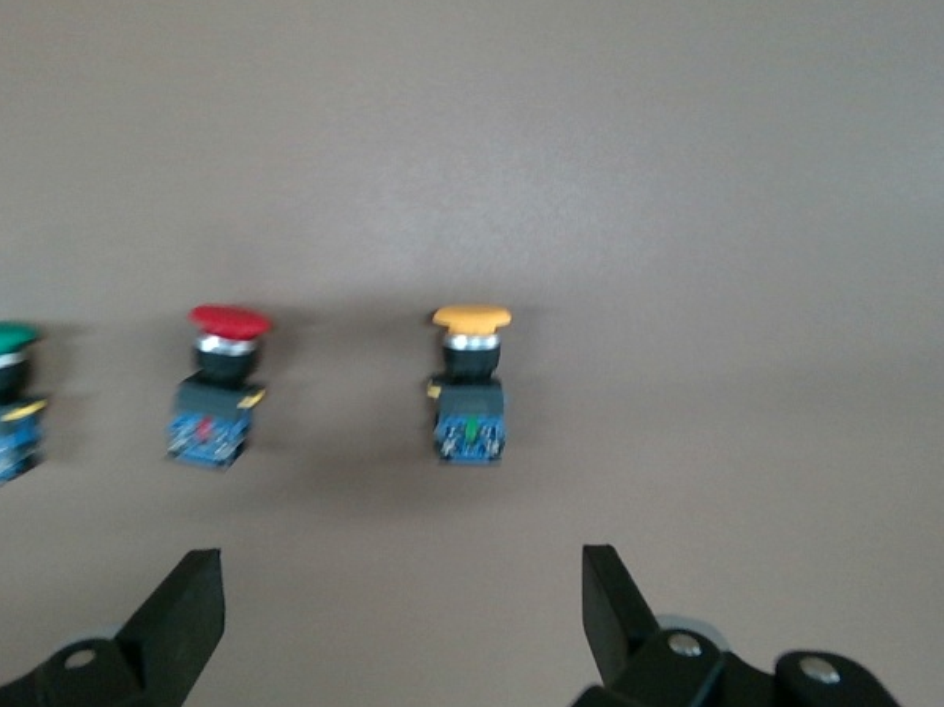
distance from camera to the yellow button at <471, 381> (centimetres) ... 32.0
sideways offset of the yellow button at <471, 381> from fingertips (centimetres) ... right by 2.7
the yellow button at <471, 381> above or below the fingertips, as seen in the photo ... above
